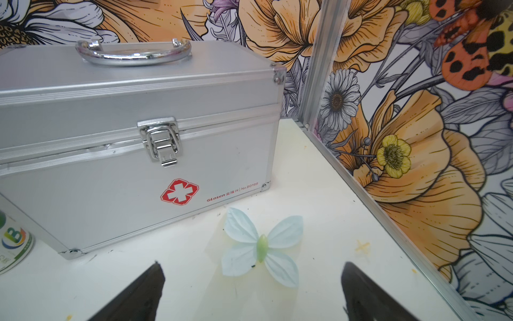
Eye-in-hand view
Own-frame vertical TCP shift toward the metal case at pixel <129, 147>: up
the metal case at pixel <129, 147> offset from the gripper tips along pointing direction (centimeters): 8.3
